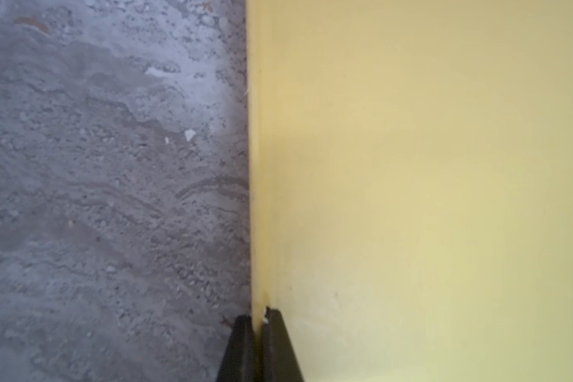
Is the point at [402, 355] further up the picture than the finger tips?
No
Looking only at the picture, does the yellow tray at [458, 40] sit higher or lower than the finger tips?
Higher
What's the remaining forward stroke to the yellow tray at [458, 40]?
Around 42 millimetres
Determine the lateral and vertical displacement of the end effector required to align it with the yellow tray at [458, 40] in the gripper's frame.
69 millimetres to the right, 80 millimetres up
